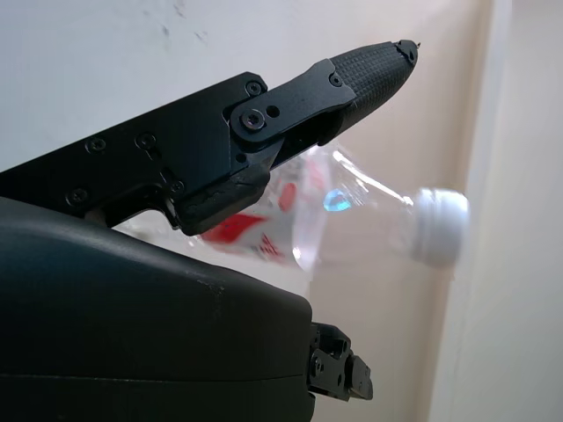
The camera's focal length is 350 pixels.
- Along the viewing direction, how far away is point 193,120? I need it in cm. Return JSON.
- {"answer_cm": 7.7}
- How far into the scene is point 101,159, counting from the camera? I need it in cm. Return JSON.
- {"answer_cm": 6.9}
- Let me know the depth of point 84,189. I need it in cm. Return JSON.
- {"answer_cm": 6.7}
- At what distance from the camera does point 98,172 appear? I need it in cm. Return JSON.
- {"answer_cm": 6.8}
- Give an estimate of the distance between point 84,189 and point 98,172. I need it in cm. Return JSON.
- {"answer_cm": 0.4}
